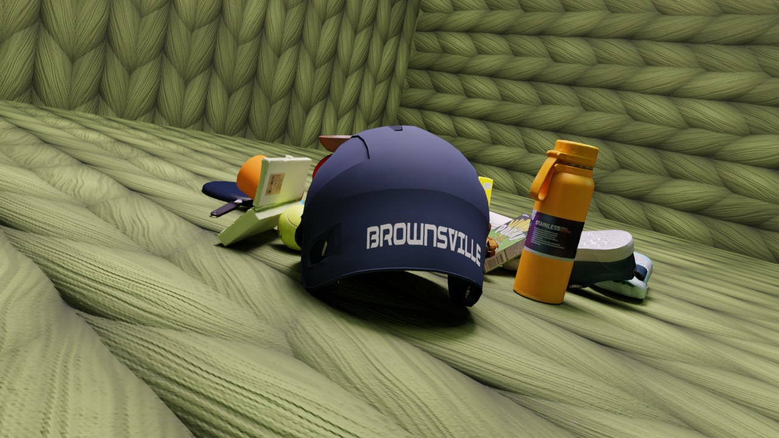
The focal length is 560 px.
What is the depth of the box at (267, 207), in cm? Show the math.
Edges: (257, 156), (227, 245)
Actual size across the view ≈ 13.7 cm
Size in the image = sqrt((257 - 227)^2 + (245 - 156)^2) = 94 px
Depth = focal length * actual size / size in the image = 560 * 13.7 / 94 = 81.6 cm
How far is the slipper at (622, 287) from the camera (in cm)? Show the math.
Edges: (596, 283), (645, 298)
Actual size across the view ≈ 9.5 cm
Size in the image = sqrt((645 - 596)^2 + (298 - 283)^2) = 51 px
Depth = focal length * actual size / size in the image = 560 * 9.5 / 51 = 104.3 cm
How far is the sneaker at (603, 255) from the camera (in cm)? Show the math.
Edges: (571, 270), (649, 270)
Actual size across the view ≈ 13.1 cm
Size in the image = 649 - 571 = 78 px
Depth = focal length * actual size / size in the image = 560 * 13.1 / 78 = 94.1 cm
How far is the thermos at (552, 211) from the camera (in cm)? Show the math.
Edges: (574, 141), (531, 300)
Actual size across the view ≈ 24.0 cm
Size in the image = sqrt((574 - 531)^2 + (300 - 141)^2) = 165 px
Depth = focal length * actual size / size in the image = 560 * 24.0 / 165 = 81.5 cm
